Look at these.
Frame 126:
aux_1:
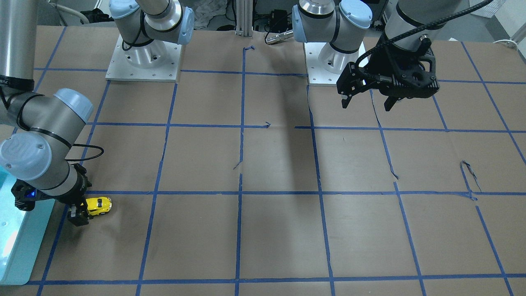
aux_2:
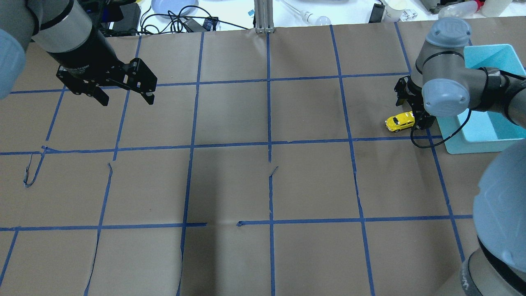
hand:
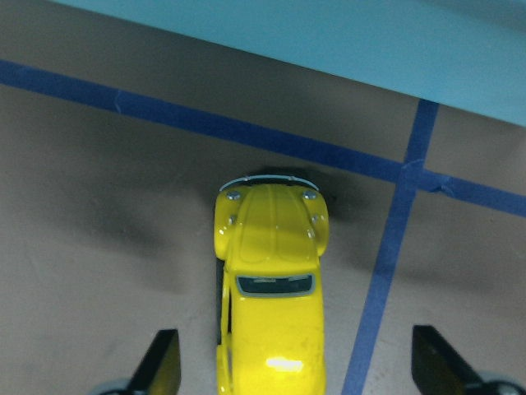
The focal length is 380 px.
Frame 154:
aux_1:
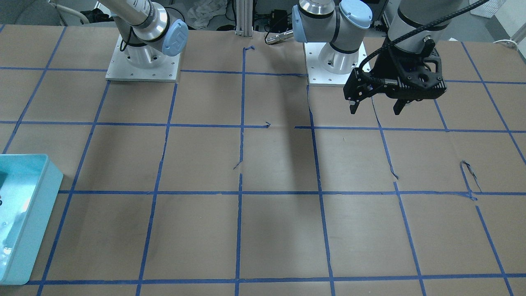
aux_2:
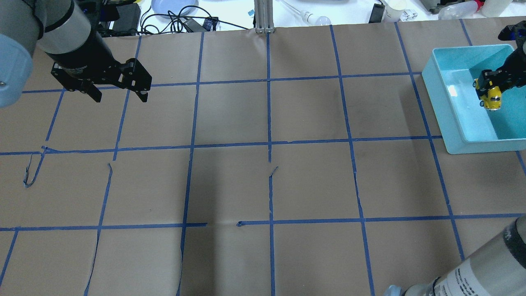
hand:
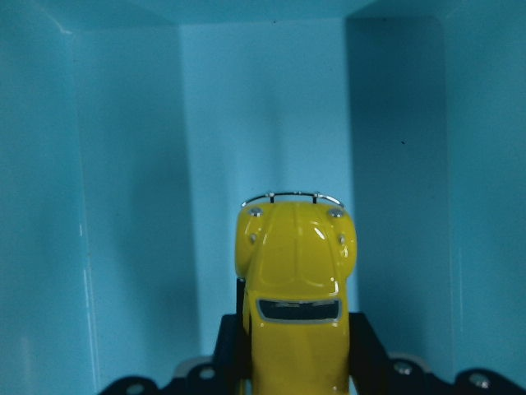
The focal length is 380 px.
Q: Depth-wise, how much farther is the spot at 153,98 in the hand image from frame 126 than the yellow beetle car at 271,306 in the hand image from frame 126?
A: 3 cm, approximately.
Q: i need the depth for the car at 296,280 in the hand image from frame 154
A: Around 13 cm.
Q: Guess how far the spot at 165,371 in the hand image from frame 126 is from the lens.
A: The spot at 165,371 in the hand image from frame 126 sits about 13 cm away.
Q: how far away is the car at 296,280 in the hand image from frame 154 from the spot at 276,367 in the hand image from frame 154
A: Around 3 cm.
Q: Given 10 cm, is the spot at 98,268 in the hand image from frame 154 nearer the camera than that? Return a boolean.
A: false
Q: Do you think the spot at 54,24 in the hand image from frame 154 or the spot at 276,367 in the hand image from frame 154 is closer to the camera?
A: I'd say the spot at 276,367 in the hand image from frame 154.
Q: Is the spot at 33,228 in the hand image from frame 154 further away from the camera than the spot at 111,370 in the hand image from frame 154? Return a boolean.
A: false
